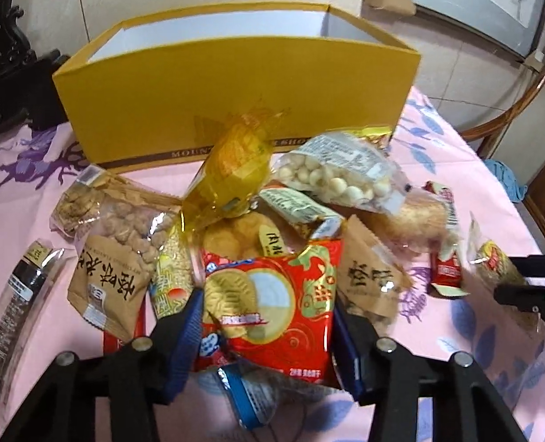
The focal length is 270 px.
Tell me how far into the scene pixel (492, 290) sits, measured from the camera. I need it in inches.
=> 5.9 inches
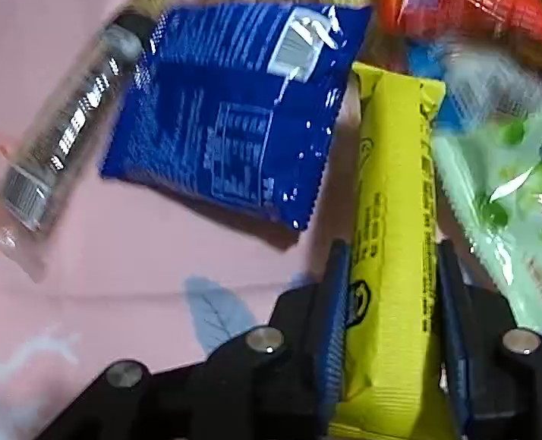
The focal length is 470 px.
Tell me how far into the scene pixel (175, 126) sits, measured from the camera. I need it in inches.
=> 7.9 inches
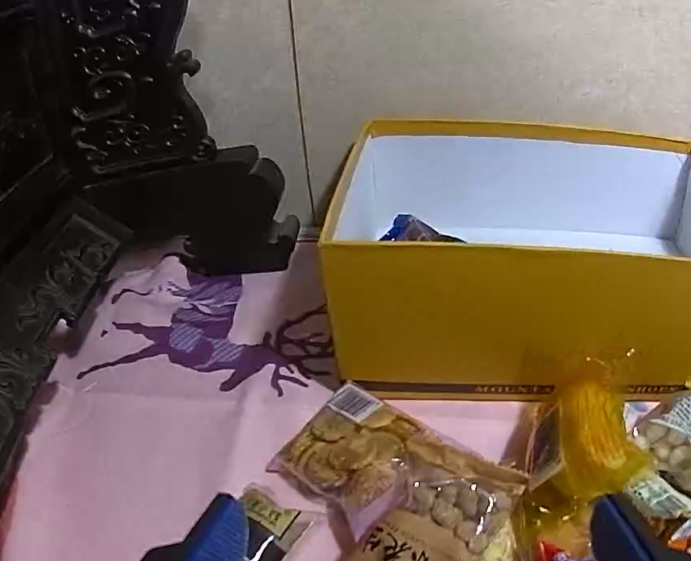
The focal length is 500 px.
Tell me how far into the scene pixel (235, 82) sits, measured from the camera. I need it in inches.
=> 17.7 inches
